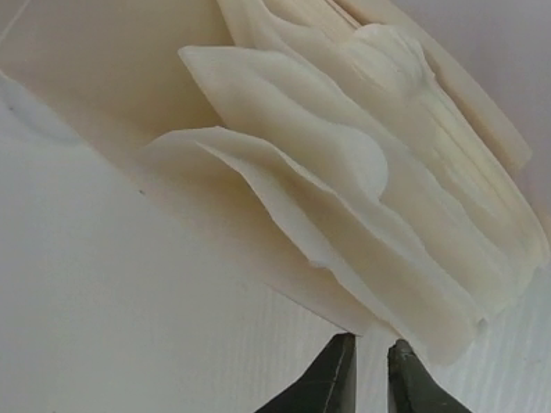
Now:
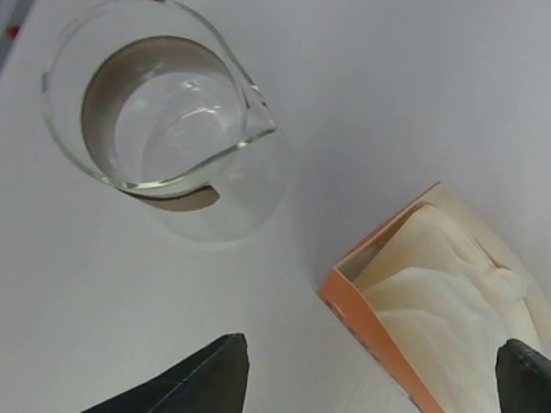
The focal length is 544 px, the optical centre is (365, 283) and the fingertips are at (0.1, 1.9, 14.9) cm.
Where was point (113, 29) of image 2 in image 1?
out of view
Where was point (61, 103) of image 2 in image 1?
out of view
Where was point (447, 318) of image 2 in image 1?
[292, 148]
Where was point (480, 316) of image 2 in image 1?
[357, 135]
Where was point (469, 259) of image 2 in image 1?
[301, 18]
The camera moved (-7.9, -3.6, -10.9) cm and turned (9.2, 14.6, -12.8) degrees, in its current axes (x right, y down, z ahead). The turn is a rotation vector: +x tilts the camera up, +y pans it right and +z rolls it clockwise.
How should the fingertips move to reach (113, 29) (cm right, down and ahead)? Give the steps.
Same point in image 1: out of view, so can't triangulate
Estimated depth ≈ 21.7 cm
Right of the camera ≈ -10.2 cm
Down from the camera ≈ -10.3 cm
From the fingertips = (right, down, depth) - fingertips = (-10.2, -10.3, 21.7) - (0.1, 1.9, 14.9) = (-10.3, -12.2, 6.8) cm
Between the fingers? no
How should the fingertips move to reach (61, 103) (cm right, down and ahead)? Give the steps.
Same point in image 1: out of view, so can't triangulate
Estimated depth ≈ 21.2 cm
Right of the camera ≈ -12.0 cm
Down from the camera ≈ -7.1 cm
From the fingertips = (right, down, depth) - fingertips = (-12.0, -7.1, 21.2) - (0.1, 1.9, 14.9) = (-12.1, -9.0, 6.3) cm
Between the fingers? no
